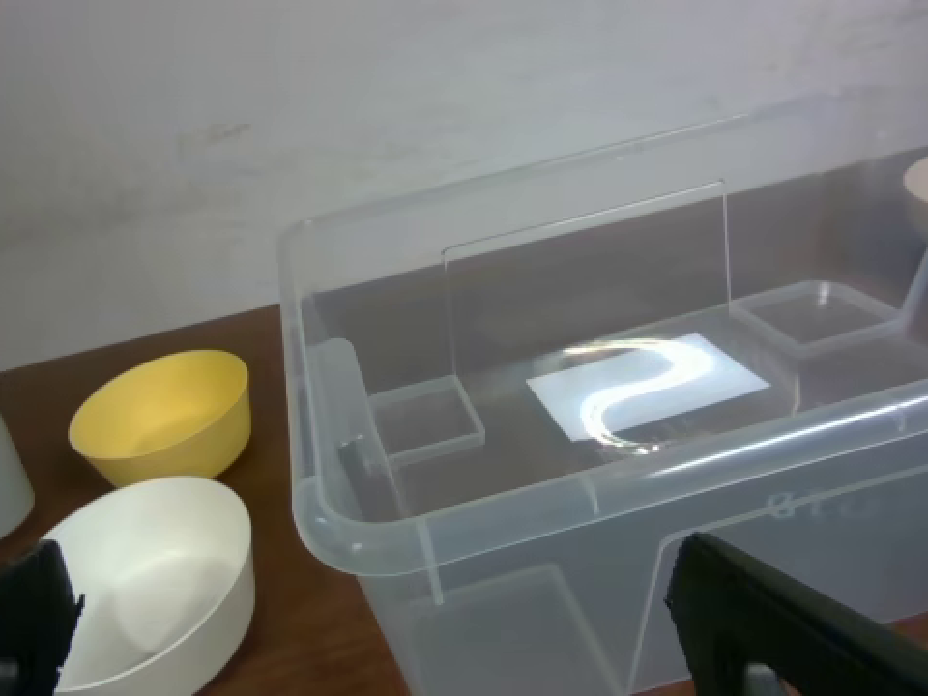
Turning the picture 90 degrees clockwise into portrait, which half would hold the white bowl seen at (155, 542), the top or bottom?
Top.

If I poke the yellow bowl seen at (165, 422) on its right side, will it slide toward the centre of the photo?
No.

